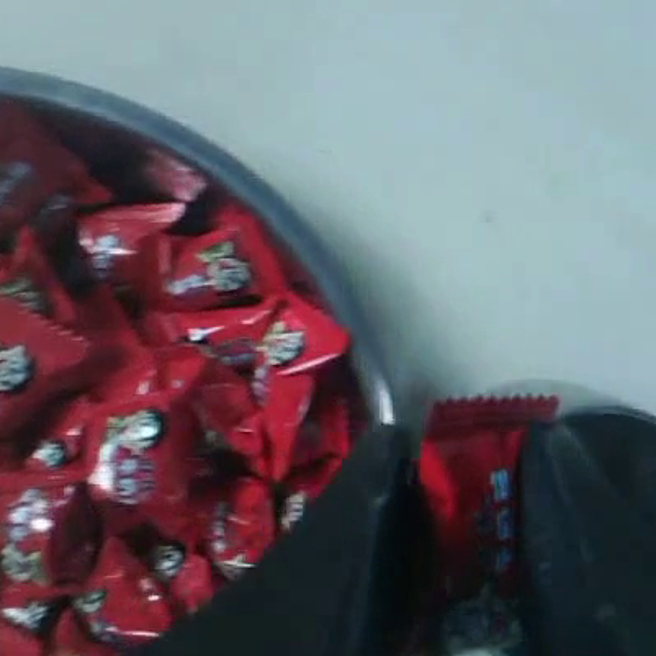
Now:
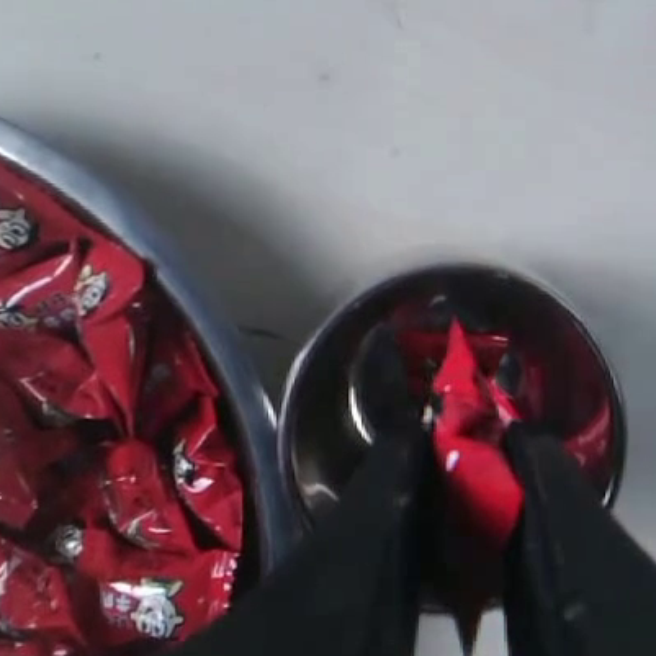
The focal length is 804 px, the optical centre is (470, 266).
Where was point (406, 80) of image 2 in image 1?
[547, 244]
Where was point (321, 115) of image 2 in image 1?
[475, 251]
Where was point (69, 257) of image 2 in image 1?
[265, 311]
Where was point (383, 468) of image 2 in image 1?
on the gripper
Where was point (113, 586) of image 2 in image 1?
hidden
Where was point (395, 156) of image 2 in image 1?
[523, 300]
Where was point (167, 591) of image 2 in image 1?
hidden
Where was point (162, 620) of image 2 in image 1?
hidden
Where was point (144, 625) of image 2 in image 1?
hidden
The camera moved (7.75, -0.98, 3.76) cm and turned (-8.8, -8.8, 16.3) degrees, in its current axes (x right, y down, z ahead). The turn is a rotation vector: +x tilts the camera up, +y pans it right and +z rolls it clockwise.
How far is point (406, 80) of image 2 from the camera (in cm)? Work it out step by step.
Match in image 1: (547, 244)
Lens distortion: small
With the camera's turn undone = (547, 244) rotated by (8.8, 8.8, -16.3) degrees = (648, 78)
Disparity in x = 648 - 406 = 242 px
Pixels from centre = 648 - 470 = 178 px
Depth = (focal length * move right - pixels from centre * move ahead) / disparity = (804 * 7.75 - 178 * 3.76) / 242 = (6231 - 669.28) / 242 = 5561.72 / 242 = 23.0 cm
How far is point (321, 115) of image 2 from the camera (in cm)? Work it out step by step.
Match in image 1: (475, 251)
Lens distortion: small
With the camera's turn undone = (475, 251) rotated by (8.8, 8.8, -16.3) degrees = (577, 108)
Disparity in x = 577 - 321 = 256 px
Pixels from centre = 577 - 470 = 107 px
Depth = (focal length * move right - pixels from centre * move ahead) / disparity = (804 * 7.75 - 107 * 3.76) / 256 = (6231 - 402.32) / 256 = 5828.68 / 256 = 22.8 cm
